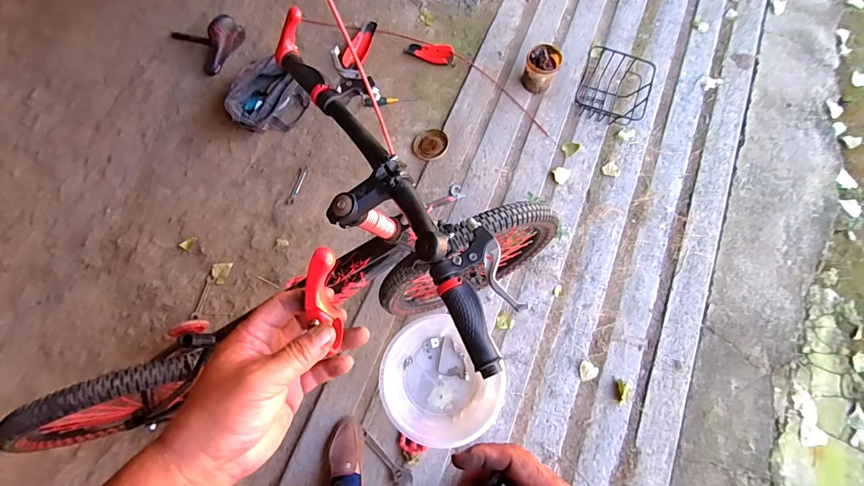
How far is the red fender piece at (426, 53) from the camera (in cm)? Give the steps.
Edge pixels: (404, 52), (453, 54)
Actual size ≈ 19.9 cm
Size in the image = sqrt((453 - 404)^2 + (54 - 52)^2) = 49 px
Focal length ≈ 390 px
Depth = focal length * actual size / size in the image = 390 * 19.9 / 49 = 158.4 cm
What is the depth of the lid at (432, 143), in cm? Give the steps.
Edge pixels: (411, 144), (448, 144)
Actual size ≈ 13.5 cm
Size in the image = 448 - 411 = 37 px
Depth = focal length * actual size / size in the image = 390 * 13.5 / 37 = 142.3 cm
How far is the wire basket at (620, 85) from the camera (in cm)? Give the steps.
Edge pixels: (622, 51), (599, 121)
Actual size ≈ 27.3 cm
Size in the image = sqrt((622 - 599)^2 + (121 - 51)^2) = 74 px
Depth = focal length * actual size / size in the image = 390 * 27.3 / 74 = 143.9 cm
